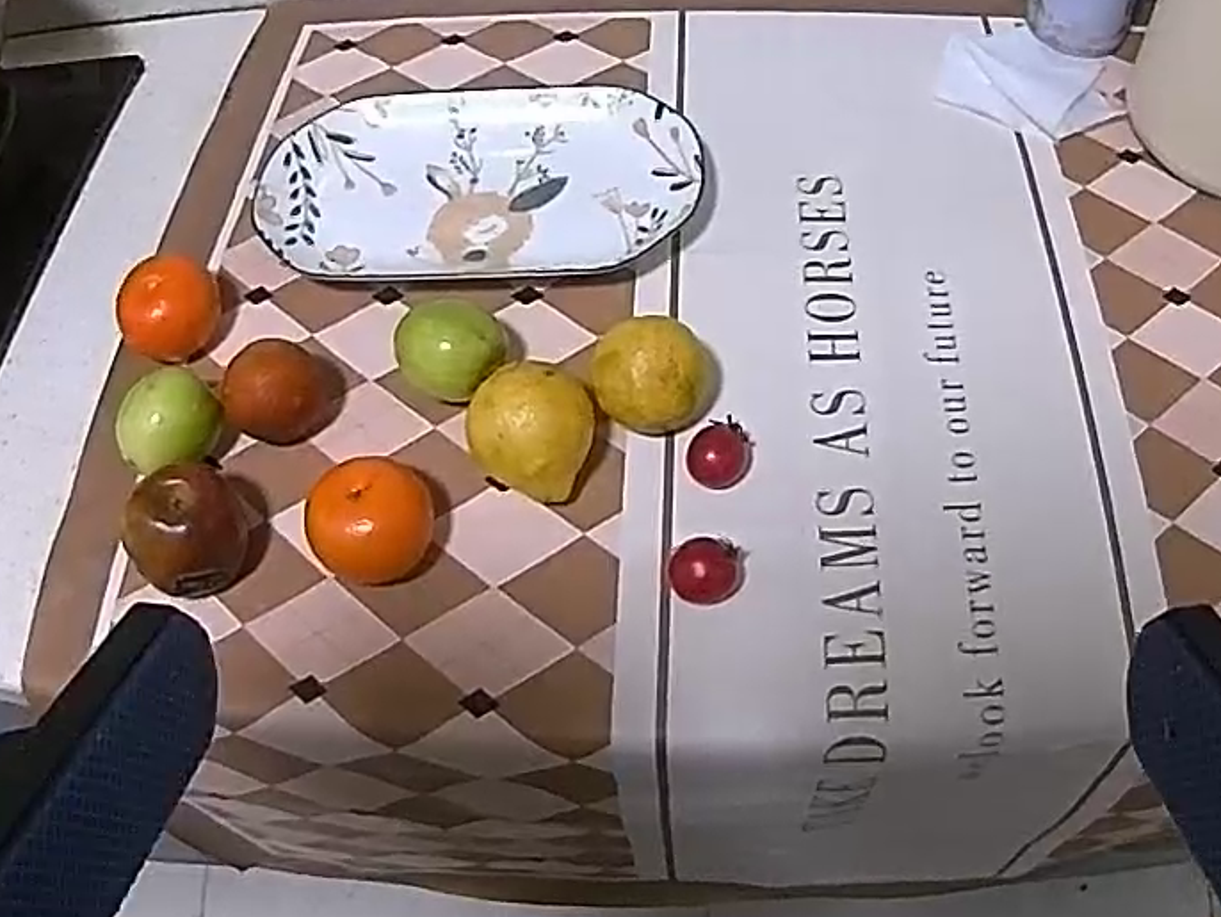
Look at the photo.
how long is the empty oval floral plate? roughly 28 cm
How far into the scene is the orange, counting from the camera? roughly 49 cm
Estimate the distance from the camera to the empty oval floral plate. roughly 67 cm
